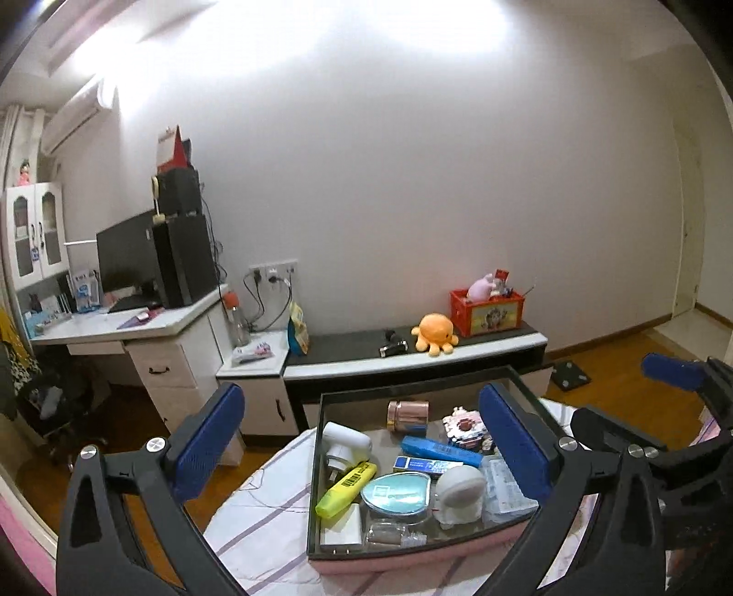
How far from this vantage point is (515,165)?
3.849ft

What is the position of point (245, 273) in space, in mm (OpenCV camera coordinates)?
(-557, -141, 1300)

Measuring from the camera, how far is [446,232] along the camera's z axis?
1.27 m

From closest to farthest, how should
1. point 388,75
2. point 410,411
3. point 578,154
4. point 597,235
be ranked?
1. point 410,411
2. point 388,75
3. point 578,154
4. point 597,235

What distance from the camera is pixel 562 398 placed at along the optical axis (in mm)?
1171

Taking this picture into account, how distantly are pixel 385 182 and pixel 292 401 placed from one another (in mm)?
1040

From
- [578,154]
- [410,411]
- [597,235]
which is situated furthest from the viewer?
[597,235]

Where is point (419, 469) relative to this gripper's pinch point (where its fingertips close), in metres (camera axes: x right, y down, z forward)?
(0.067, 0.151, 0.139)

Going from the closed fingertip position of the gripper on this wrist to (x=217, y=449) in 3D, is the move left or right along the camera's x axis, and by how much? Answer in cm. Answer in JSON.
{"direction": "left", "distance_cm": 5.1}

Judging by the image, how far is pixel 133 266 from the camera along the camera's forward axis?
108.9cm

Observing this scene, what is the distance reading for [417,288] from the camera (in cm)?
135.6

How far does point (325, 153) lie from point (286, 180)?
216 mm

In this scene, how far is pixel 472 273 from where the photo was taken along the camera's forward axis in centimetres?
134.4

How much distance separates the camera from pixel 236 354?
113.8 centimetres

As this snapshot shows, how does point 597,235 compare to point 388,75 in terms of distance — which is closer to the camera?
point 388,75

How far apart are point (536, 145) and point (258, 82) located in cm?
147.4

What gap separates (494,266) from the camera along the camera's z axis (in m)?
1.34

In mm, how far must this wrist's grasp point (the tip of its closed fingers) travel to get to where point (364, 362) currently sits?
1002

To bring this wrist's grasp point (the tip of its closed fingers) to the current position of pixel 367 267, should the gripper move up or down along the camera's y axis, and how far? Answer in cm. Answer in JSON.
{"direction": "up", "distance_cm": 19.3}

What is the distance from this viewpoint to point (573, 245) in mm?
1312

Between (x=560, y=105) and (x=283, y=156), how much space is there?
162.7cm

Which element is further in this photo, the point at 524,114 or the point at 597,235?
the point at 597,235

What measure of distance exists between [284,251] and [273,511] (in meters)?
1.17

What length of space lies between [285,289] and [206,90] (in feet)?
3.85

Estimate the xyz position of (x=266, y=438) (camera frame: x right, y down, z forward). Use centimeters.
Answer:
(-44.0, 65.0, 118.1)

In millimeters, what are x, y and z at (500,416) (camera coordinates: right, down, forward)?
(51, 41, 86)
